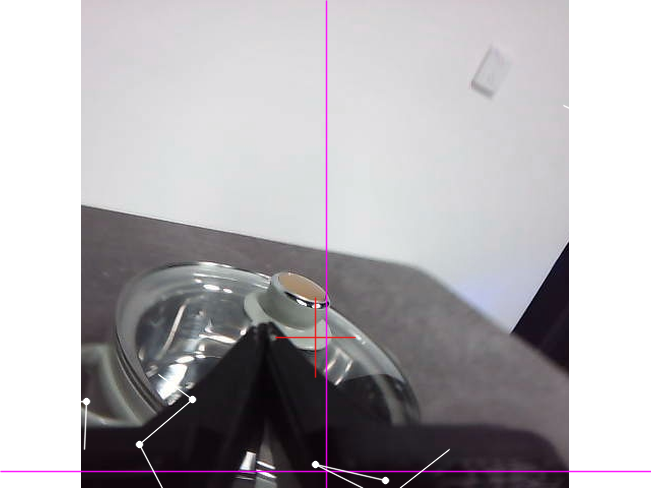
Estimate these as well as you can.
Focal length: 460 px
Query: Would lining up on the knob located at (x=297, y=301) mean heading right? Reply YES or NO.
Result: YES
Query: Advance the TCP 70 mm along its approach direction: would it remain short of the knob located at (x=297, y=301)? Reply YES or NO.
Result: YES
